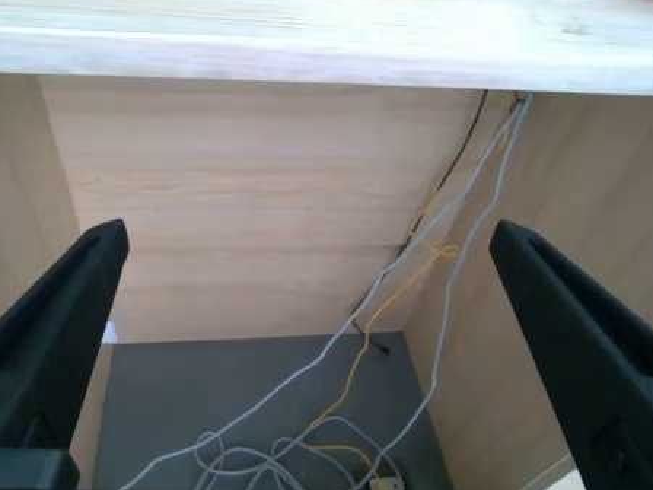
Is the spot at pixel (x=346, y=10) nearer the camera than the spot at pixel (x=593, y=384), or is it the reverse? Answer in JSON.
Answer: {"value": "spot at pixel (x=593, y=384)"}
Guess how far the spot at pixel (x=190, y=234) is from the lens. Give it in centimeters. Answer in JSON.
Answer: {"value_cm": 86.6}
Determine whether the spot at pixel (x=276, y=69) is positioned at a distance of less than 10 cm from the camera. Answer in JSON.
Answer: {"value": false}
What's the camera depth reading for the spot at pixel (x=214, y=446)? Give it in centimeters. Answer in JSON.
Answer: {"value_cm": 96.2}
What depth would a depth sensor at the camera report for the spot at pixel (x=591, y=251)? Give it in centimeters. Answer in JSON.
Answer: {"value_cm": 66.5}
So how far away from us is the spot at pixel (x=159, y=150) in this picture? Give it in centimeters. Answer in JSON.
Answer: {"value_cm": 73.0}
How far do you reckon the spot at pixel (x=190, y=234) is from the spot at pixel (x=593, y=384)? Give it in centimeters. Answer in JSON.
Answer: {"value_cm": 82.8}
